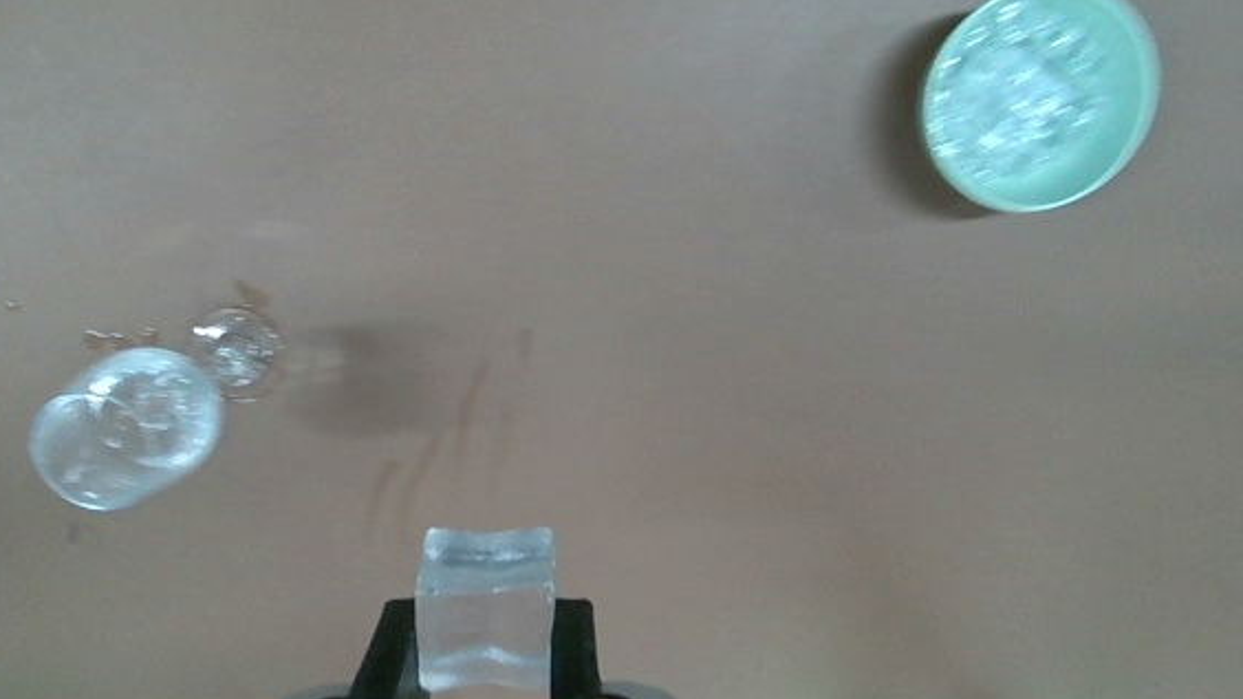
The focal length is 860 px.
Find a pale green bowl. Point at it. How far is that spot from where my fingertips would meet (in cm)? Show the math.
Where the fingertips would meet: pixel (486, 647), depth ≈ 16.4 cm
Pale green bowl: pixel (1098, 146), depth ≈ 52.9 cm
Ahead = object depth − fingertip depth = 52.9 − 16.4 = 36.5 cm
Right of the fingertips ≈ 35.9 cm
Down from the fingertips ≈ -17.9 cm
Straight-line distance = √(ahead² + right² + down²) = √(36.5² + 35.9² + (-17.9)²) = 54.2 cm
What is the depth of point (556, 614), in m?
0.148
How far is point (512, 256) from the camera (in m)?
0.593
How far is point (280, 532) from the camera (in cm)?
64.6
